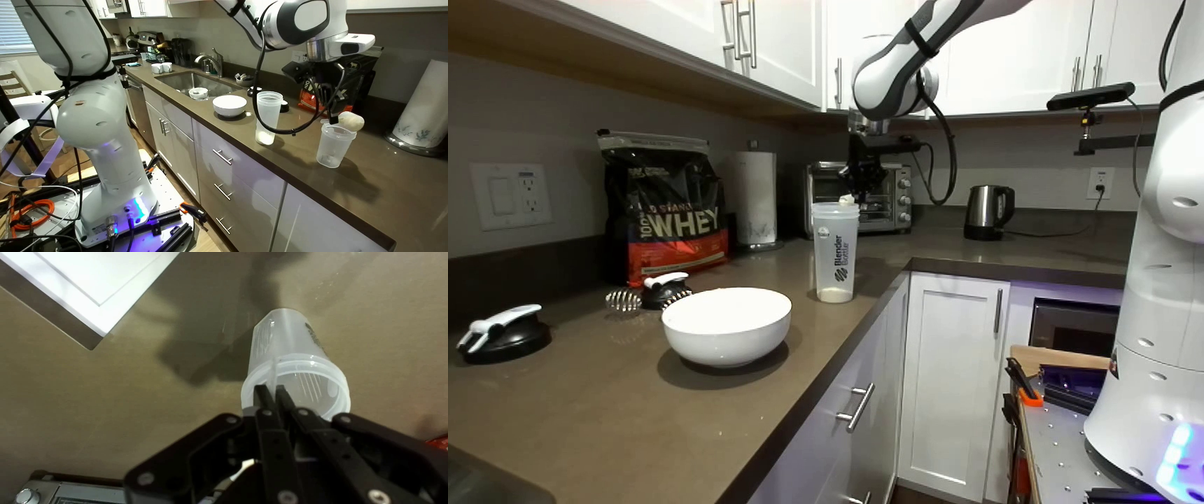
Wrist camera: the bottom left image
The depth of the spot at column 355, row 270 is 0.268 m.
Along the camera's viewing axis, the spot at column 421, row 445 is 0.102 m out.
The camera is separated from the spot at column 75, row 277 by 0.307 m.
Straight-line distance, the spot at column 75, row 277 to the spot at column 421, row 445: 0.360 m.
